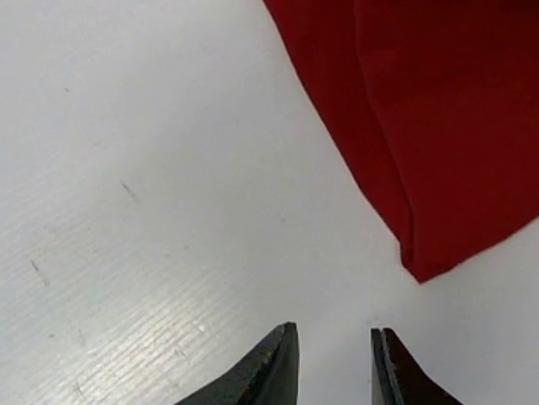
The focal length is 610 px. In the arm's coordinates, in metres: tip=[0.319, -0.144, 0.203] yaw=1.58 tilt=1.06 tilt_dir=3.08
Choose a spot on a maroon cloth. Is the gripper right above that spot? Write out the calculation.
Maroon cloth: pixel (498, 62)
Spot straight below the gripper: (299, 356)
Gap right in the image ~ 0.111 m
Gap up in the image ~ 0.175 m
Image right, in the arm's axes = (cos(yaw), sin(yaw)) = (cos(1.58), sin(1.58)) = (-0.009, 1.000)
Image up, in the arm's axes = (-sin(yaw), cos(yaw)) = (-1.000, -0.009)
Move = gap right * image right + gap up * image up = 0.111 * (-0.009, 1.000) + 0.175 * (-1.000, -0.009) = (-0.176, 0.109) m
Target = tip + move = (0.319, -0.144) + (-0.176, 0.109) = (0.143, -0.035) m
Distance to move = sqrt((-0.176)**2 + 0.109**2) = 0.207 m
Lined up (within 0.02 m)? 0.207 >= 0.02, so no
